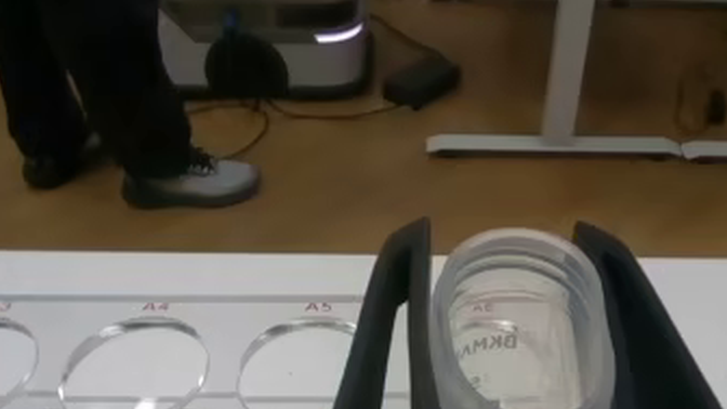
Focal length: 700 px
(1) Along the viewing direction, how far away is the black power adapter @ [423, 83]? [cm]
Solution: 175.5
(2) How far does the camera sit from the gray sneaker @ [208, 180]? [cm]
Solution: 141.9
